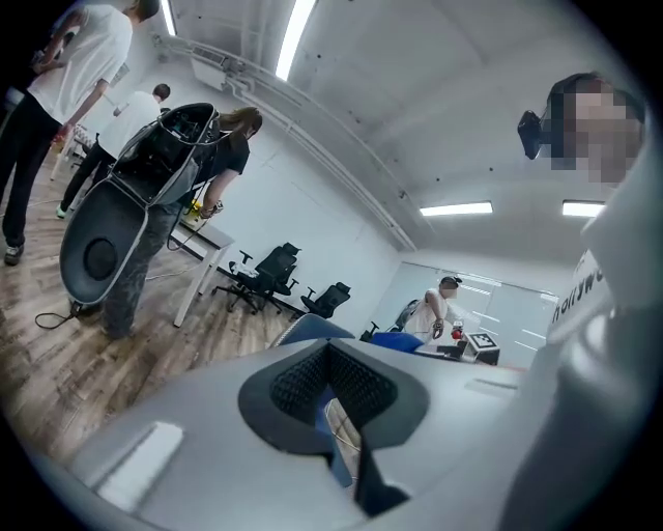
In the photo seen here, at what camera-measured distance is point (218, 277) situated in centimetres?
219.6

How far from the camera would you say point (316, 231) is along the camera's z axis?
3020 millimetres

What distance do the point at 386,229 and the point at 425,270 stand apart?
136.2 cm

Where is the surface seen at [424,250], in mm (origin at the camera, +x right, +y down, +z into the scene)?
(2334, -259, 3367)

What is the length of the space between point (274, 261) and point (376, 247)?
245.9 cm

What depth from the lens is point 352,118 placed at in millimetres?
2312

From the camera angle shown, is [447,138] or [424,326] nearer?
[424,326]

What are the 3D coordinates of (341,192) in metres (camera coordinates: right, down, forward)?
(0.320, -1.474, 3.168)

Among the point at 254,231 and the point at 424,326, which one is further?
the point at 254,231

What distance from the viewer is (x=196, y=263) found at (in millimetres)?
2039

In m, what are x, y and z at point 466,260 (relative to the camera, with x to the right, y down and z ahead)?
(2.689, -0.008, 2.404)

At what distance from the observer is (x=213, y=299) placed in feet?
5.24

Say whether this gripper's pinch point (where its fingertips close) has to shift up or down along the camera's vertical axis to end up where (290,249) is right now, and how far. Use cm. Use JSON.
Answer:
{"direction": "up", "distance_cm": 23.6}

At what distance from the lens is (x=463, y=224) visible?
2709mm

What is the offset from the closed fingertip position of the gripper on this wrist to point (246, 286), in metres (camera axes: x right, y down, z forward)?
(-1.003, 0.263, 1.691)

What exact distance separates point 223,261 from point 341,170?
2.60m

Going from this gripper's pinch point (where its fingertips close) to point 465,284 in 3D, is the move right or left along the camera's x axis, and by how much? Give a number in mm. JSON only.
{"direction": "right", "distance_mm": 2469}

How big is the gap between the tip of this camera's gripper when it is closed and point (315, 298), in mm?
3091

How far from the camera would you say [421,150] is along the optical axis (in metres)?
2.19

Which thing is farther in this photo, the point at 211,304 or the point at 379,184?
the point at 379,184

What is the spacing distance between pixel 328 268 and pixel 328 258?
192 mm

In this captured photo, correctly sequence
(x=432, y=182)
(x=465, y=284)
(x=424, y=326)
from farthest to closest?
(x=432, y=182) > (x=465, y=284) > (x=424, y=326)

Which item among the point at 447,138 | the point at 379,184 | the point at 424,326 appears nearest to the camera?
the point at 424,326

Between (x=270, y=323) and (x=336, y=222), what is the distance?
7.382 feet

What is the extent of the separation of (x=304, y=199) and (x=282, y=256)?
1.27 meters

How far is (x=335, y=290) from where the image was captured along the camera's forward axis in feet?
10.01

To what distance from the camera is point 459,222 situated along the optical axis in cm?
279.9
